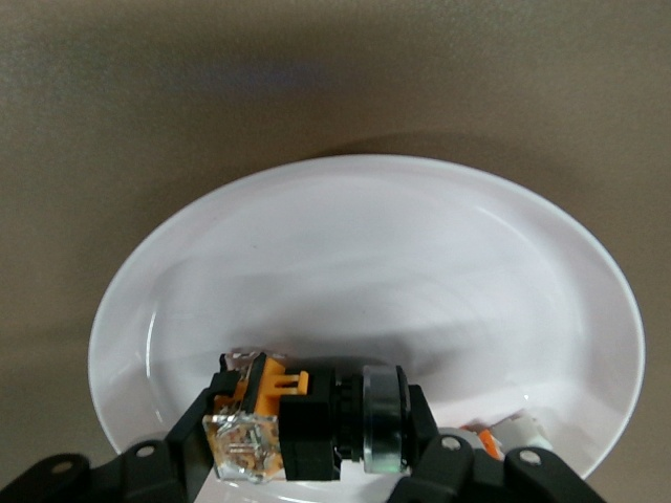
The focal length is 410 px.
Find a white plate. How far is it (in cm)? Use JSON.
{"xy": [434, 267], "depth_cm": 13.1}
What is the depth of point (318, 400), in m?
0.126
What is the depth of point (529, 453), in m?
0.102
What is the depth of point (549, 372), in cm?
15.1
